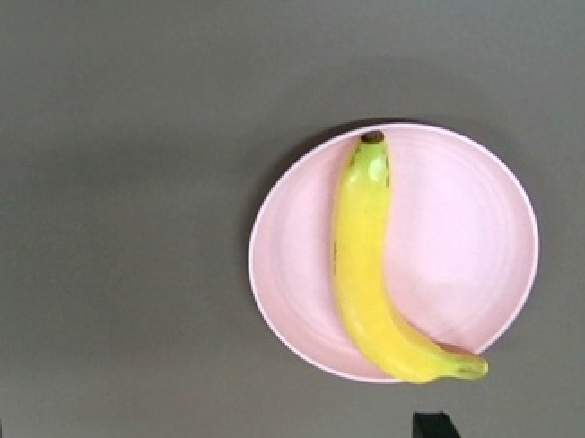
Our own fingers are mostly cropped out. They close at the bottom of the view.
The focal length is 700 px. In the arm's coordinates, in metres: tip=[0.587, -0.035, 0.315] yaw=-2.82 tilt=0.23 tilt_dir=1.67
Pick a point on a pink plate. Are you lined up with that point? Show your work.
Pink plate: pixel (480, 234)
Where the gripper would land: (256, 104)
Gap right in the picture ~ 0.156 m
Gap up in the picture ~ -0.094 m
Picture right, in the arm's axes = (cos(yaw), sin(yaw)) = (cos(-2.82), sin(-2.82)) = (-0.949, -0.316)
Picture up, in the arm's axes = (-sin(yaw), cos(yaw)) = (0.316, -0.949)
Move = gap right * picture right + gap up * picture up = 0.156 * (-0.949, -0.316) + (-0.094) * (0.316, -0.949) = (-0.178, 0.040) m
Target = tip + move = (0.587, -0.035) + (-0.178, 0.040) = (0.409, 0.005) m
Length of the move = sqrt((-0.178)**2 + 0.040**2) = 0.182 m
Lined up (within 0.02 m)? 0.182 >= 0.02, so no
